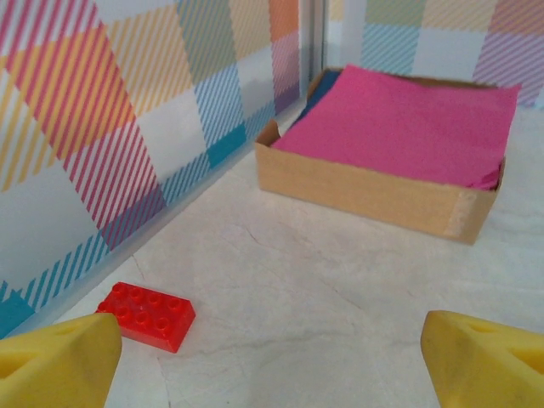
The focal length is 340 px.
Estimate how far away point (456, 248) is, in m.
0.279
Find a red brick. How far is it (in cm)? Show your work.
Pixel: (146, 315)
Edge pixels: (103, 301), (189, 329)
Span in pixels = √((189 - 103)² + (329 - 301)²) = 90 px
Actual span ≈ 6.4 cm
Depth = focal length · actual span / span in pixels = 340 · 6.4 / 90 = 24.2 cm
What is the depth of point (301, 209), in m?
0.328
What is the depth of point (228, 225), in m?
0.319
